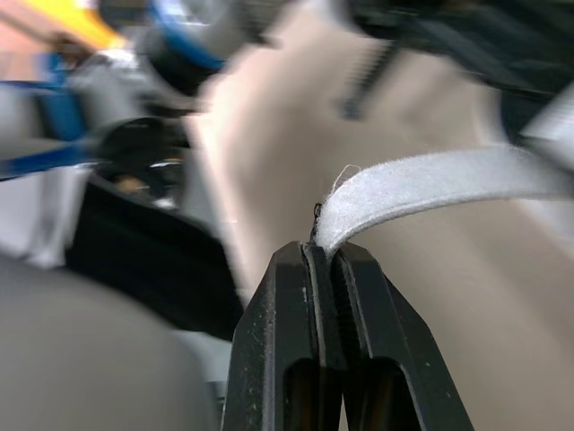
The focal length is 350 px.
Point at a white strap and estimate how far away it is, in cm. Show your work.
Pixel: (430, 184)
Endpoints: (320, 217), (548, 165)
Span in the image = sqrt((548 - 320)^2 + (217 - 165)^2) = 234 px
True span: about 5.3 cm
Distance = focal length * true span / span in the image = 350 * 5.3 / 234 = 7.9 cm
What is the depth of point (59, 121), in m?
0.220
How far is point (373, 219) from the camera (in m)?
0.075
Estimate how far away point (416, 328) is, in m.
0.063
